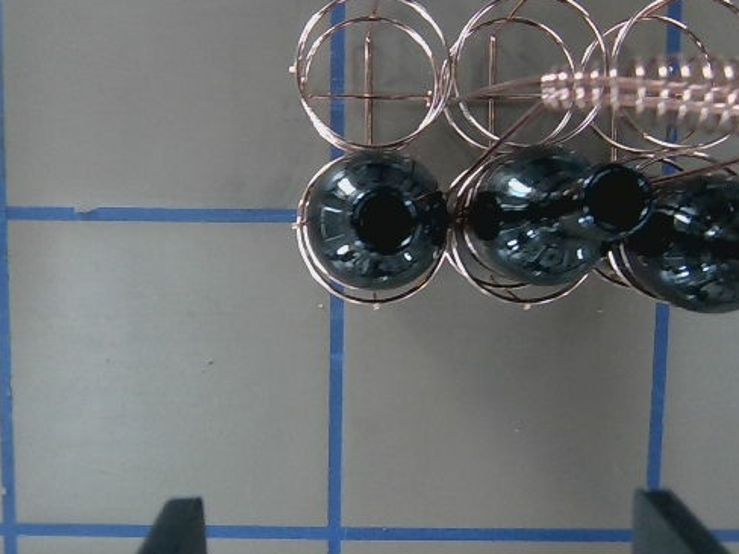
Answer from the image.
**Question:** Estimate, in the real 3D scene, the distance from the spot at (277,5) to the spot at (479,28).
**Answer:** 142 mm

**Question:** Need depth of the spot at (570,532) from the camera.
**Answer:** 537 mm

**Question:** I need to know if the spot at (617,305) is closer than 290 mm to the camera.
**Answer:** no

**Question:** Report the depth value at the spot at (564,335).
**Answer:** 516 mm

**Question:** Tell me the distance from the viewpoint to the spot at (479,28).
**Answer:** 483 mm

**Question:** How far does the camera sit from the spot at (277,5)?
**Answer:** 484 mm

